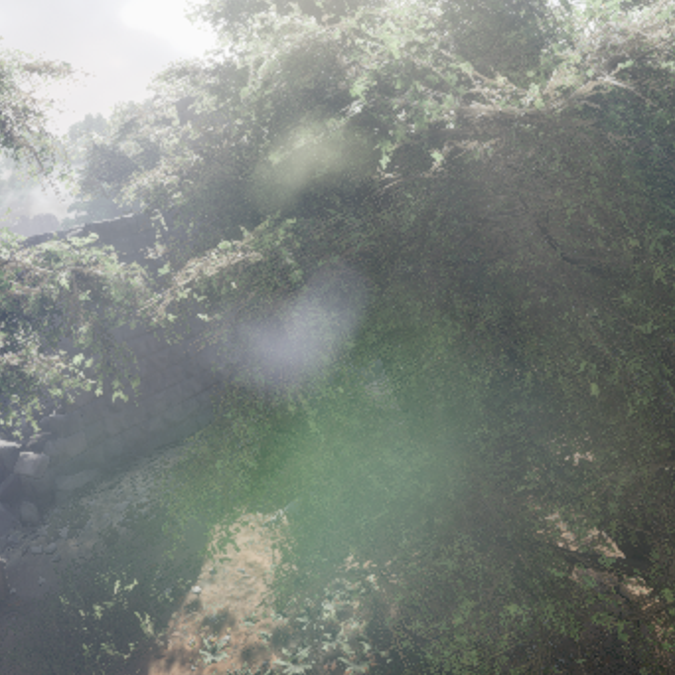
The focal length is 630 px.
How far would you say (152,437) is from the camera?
13.2 meters

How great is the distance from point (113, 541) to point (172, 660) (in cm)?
259

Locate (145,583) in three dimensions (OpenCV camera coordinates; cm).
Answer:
(-263, 321, 905)

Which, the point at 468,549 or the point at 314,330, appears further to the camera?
the point at 468,549

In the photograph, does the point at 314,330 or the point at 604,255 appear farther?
the point at 604,255

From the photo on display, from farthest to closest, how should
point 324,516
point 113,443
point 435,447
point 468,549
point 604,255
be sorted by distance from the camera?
point 113,443 → point 324,516 → point 435,447 → point 468,549 → point 604,255

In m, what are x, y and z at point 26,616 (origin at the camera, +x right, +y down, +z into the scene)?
(-4.00, 3.47, 8.54)

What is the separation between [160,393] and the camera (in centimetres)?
1339

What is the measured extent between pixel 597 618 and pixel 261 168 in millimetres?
5648

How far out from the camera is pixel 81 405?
1182cm

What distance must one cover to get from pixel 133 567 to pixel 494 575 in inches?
273

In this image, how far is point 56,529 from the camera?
34.5ft

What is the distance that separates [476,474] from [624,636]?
132 centimetres

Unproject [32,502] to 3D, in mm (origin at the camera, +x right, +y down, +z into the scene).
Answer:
(-5388, 2792, 11418)

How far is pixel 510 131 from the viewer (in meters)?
2.56

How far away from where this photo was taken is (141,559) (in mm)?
9849

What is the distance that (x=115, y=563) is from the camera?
369 inches

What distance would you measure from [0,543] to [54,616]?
2.58m

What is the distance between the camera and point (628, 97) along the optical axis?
2740 millimetres

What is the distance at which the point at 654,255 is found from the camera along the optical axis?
3.27 m

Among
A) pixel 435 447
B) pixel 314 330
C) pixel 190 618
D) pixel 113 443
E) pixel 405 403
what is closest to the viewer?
pixel 314 330

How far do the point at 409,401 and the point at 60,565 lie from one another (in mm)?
6541
